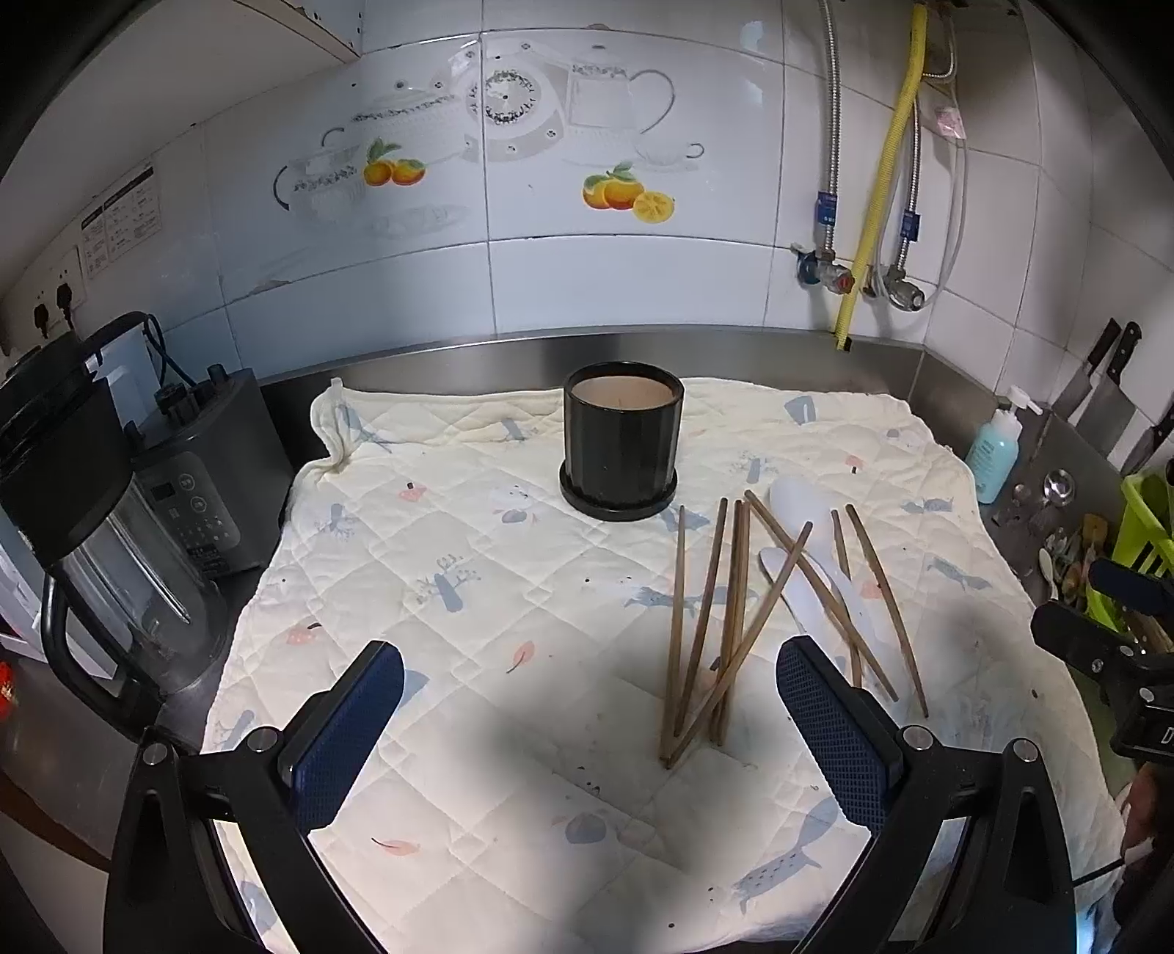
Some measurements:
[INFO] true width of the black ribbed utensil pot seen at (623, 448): 10 centimetres.
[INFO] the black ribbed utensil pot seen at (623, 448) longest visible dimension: 15 centimetres.
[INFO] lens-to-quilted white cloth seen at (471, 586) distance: 34 centimetres.
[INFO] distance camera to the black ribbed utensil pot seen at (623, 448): 36 centimetres.
